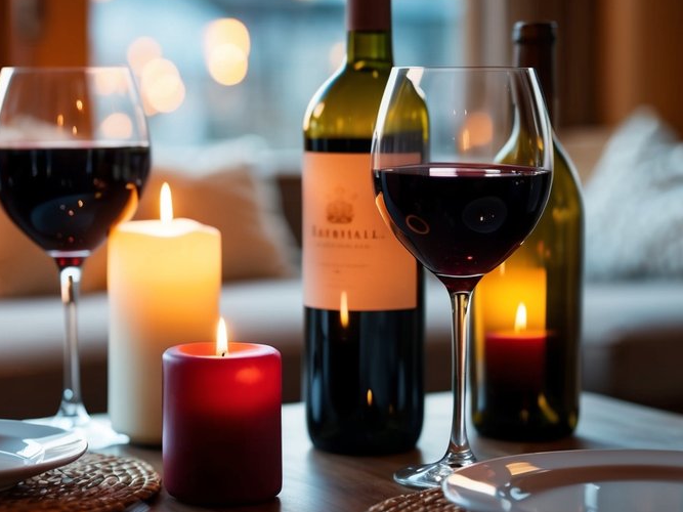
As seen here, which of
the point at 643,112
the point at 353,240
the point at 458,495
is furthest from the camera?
the point at 643,112

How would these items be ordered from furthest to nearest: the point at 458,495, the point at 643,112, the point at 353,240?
1. the point at 643,112
2. the point at 353,240
3. the point at 458,495

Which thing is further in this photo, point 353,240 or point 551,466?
point 353,240

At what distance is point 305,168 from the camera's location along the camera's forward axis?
42.8 inches

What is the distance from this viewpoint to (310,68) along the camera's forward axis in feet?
13.1

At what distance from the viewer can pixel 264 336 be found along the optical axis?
2.55 m

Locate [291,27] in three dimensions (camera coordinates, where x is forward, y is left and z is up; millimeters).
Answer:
(3933, 140, 640)

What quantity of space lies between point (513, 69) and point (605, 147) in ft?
9.92

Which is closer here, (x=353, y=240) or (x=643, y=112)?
(x=353, y=240)

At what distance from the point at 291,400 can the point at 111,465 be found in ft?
4.61

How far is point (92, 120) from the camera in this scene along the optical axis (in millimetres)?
1135

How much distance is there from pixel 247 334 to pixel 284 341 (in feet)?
0.22

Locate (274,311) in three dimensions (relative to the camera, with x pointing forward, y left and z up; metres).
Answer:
(2.73, 0.13, -0.11)

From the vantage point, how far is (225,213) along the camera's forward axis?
3168mm

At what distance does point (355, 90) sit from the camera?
1102 millimetres

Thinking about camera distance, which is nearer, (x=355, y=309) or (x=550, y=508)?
(x=550, y=508)

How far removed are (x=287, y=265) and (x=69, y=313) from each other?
7.07 ft

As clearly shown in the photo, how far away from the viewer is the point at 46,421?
1.15 meters

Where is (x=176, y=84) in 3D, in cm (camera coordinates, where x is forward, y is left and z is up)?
(378, 44, 46)

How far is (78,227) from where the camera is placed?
1.15 meters

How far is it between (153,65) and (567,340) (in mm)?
2705

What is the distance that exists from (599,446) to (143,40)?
2756 millimetres

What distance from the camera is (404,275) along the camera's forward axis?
42.8 inches
